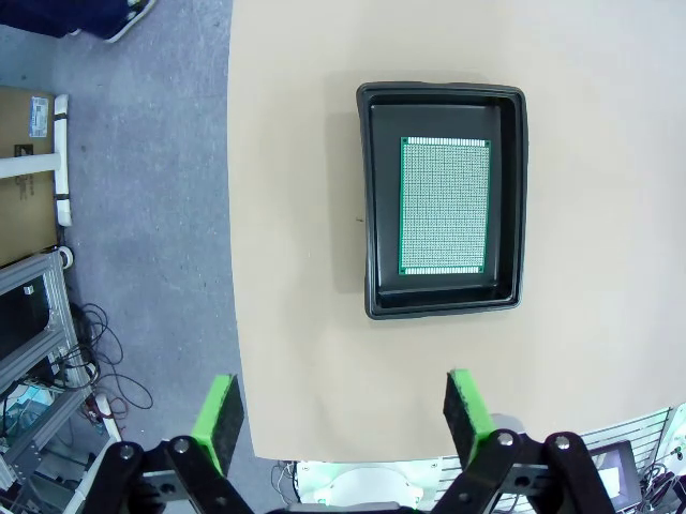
From where the picture was taken, pixel 348,276 is about 342 mm away.
Seen from the camera, pixel 545,284 lies at a depth of 348 mm.
Of pixel 645,374 and pixel 115,96, the camera is closer to pixel 645,374.
The z-distance from the camera to pixel 424,275 is 341 mm.
The range from the camera to pixel 93,417 is 1446 mm.
The segment joining pixel 277,266 and pixel 645,374 has a length of 489 mm.
Looking through the camera, pixel 277,266 is about 338 mm away.
